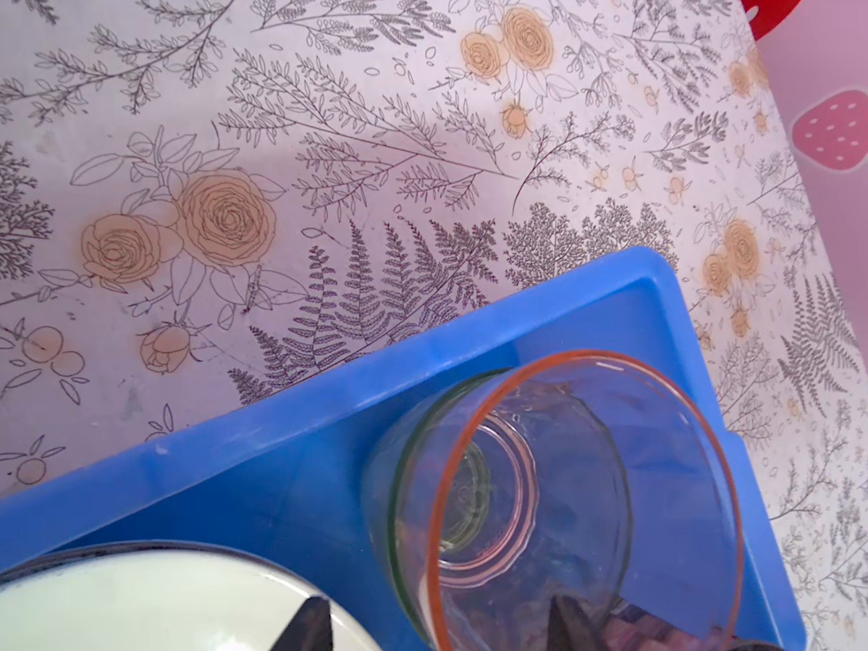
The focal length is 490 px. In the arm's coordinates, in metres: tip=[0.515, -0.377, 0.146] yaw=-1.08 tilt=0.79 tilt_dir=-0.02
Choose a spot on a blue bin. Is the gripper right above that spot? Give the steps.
Blue bin: pixel (175, 484)
Where the gripper would land: (308, 533)
Error right in the image ≈ -0.048 m
Error up in the image ≈ 0.025 m
Image right, in the arm's axes = (cos(yaw), sin(yaw)) = (cos(-1.08), sin(-1.08)) = (0.471, -0.882)
Image up, in the arm's axes = (-sin(yaw), cos(yaw)) = (0.882, 0.471)
Move = error right × image right + error up × image up = -0.048 × (0.471, -0.882) + 0.025 × (0.882, 0.471) = (-0.001, 0.054) m
Goal = tip + move = (0.515, -0.377) + (-0.001, 0.054) = (0.514, -0.323) m
Distance to move = √((-0.001)² + 0.054²) = 0.054 m
Lined up (within 0.02 m)? 0.054 ≥ 0.02, so no
